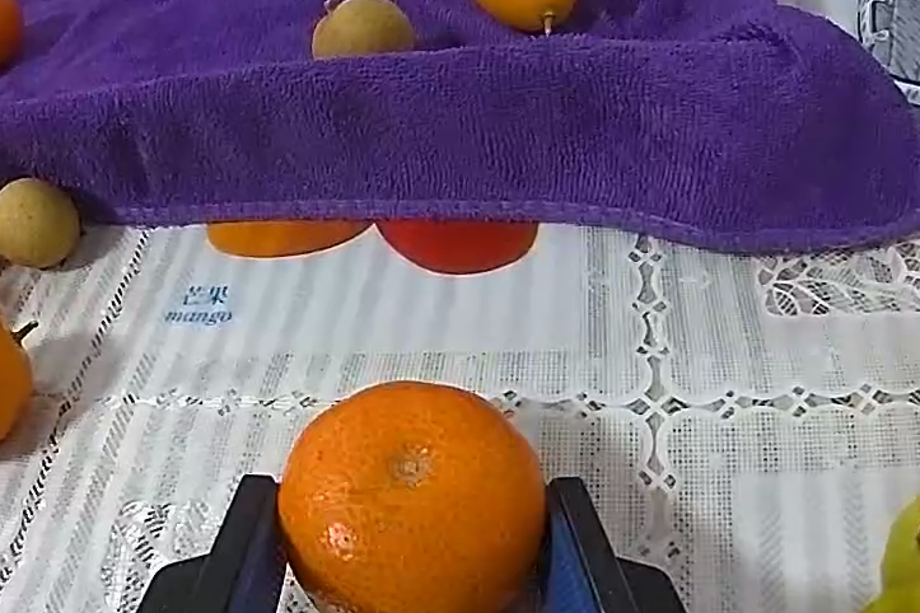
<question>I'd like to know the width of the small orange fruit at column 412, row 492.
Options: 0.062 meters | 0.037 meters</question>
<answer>0.037 meters</answer>
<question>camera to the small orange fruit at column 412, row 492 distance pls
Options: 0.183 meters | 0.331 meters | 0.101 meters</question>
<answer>0.101 meters</answer>
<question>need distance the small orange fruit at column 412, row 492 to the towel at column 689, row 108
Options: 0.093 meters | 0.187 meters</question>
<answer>0.093 meters</answer>
